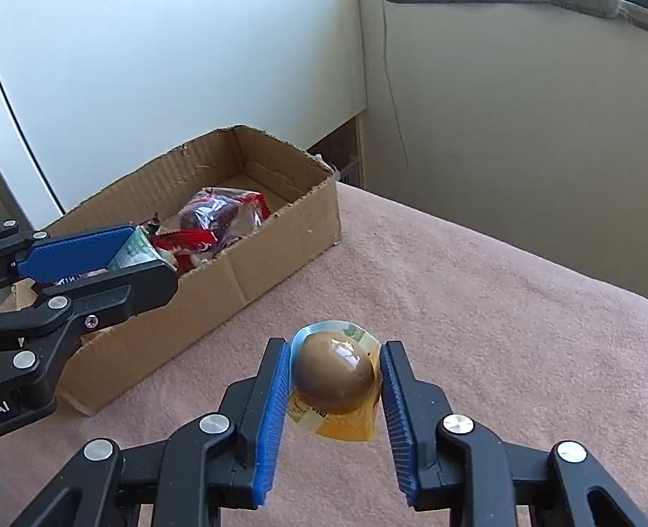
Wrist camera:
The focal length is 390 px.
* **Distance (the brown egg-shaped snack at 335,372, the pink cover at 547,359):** 7.1 inches
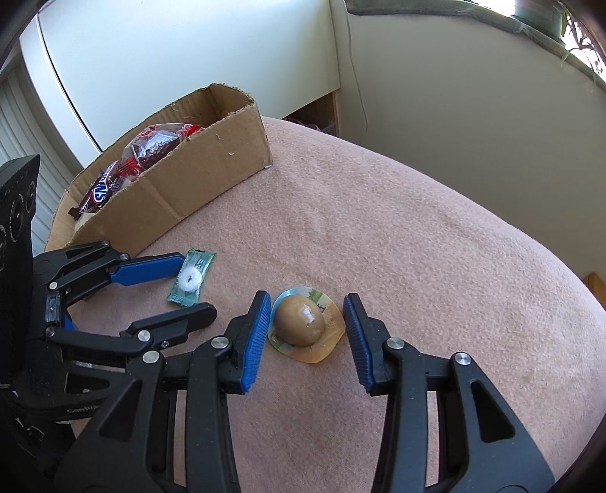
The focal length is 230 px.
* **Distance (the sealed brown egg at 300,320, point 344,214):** 3.2 inches
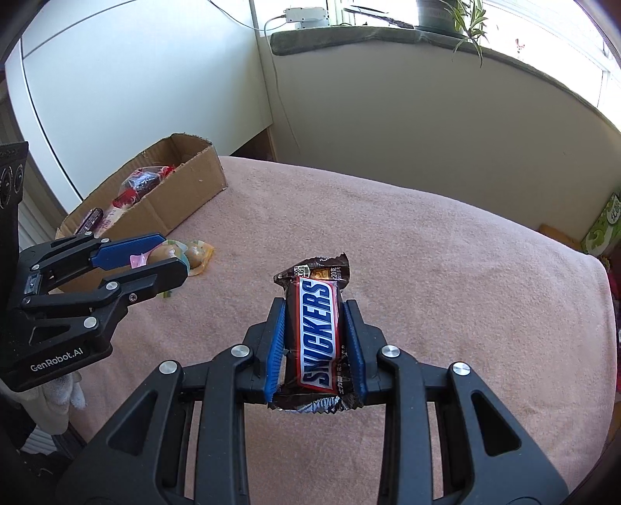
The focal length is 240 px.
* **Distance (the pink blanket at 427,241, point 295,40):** 25.3 inches
